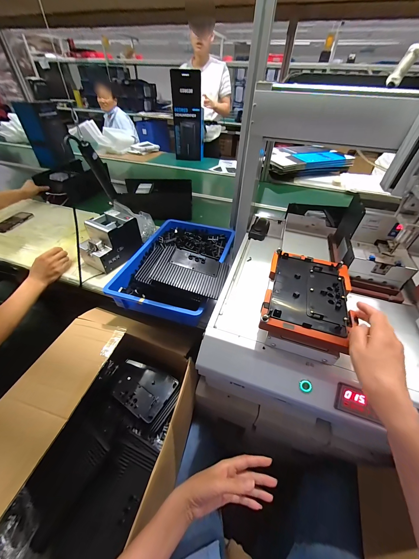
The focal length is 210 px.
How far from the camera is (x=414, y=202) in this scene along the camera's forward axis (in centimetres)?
39.2

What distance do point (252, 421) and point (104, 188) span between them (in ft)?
3.134

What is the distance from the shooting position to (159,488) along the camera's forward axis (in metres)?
0.431

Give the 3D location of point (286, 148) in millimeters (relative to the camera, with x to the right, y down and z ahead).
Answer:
(605, -1023, 1643)

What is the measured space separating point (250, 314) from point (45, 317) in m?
0.896

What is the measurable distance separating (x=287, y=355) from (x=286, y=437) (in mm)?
425

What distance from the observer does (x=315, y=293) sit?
413 millimetres

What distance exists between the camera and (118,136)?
188.1 cm

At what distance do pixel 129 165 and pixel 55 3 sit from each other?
1159mm

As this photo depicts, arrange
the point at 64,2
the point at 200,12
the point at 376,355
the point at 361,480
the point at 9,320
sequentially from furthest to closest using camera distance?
1. the point at 200,12
2. the point at 64,2
3. the point at 9,320
4. the point at 361,480
5. the point at 376,355

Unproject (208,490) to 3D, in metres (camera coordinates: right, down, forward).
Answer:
(-0.002, 0.370, 0.368)

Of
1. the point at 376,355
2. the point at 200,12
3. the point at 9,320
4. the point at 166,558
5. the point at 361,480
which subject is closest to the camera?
the point at 376,355

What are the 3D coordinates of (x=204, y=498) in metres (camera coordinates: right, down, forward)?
(-0.009, 0.378, 0.363)

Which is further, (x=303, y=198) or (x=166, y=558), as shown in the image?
(x=303, y=198)

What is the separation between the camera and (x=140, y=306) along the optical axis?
62.7 cm

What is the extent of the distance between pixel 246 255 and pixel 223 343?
279mm

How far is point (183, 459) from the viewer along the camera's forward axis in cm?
58.7

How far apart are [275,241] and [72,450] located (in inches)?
30.42

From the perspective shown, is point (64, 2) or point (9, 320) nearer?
point (9, 320)

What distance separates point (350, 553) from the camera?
42.8 centimetres

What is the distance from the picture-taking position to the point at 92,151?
2.211 ft

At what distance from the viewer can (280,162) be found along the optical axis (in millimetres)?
1409

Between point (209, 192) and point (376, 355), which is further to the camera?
point (209, 192)
